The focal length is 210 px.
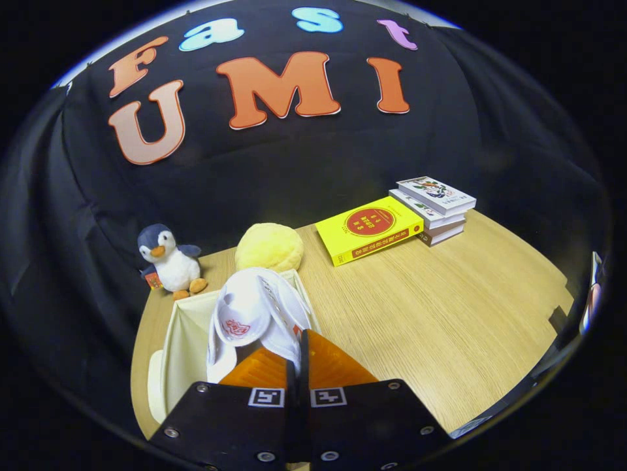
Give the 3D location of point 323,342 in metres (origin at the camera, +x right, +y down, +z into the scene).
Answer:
(0.007, 0.075, 0.117)

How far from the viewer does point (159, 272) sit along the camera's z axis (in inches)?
17.67

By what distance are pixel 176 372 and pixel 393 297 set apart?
15.92 inches

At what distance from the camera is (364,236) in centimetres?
52.1

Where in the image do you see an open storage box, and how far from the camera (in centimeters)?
(179, 347), 21.2 centimeters

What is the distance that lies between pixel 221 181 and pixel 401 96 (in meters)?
0.77

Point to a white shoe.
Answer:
(257,316)

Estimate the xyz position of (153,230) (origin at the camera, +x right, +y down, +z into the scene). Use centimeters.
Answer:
(-38.5, -1.8, 41.3)

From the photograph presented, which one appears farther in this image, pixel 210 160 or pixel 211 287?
pixel 210 160

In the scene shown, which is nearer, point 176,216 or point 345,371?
point 345,371

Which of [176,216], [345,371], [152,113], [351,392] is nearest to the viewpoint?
[351,392]

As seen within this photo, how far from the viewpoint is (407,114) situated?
644mm

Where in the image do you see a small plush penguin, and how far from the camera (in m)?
[169,261], 0.452 m

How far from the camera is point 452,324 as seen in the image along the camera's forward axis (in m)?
0.30

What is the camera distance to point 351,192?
0.76 meters

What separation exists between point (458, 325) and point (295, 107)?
76.1 cm

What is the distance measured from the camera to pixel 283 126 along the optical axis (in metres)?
0.58

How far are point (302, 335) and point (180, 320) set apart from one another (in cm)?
23.5

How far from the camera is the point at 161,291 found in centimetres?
53.0

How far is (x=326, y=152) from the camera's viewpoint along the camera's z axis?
66.3cm

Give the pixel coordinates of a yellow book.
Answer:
[369,228]
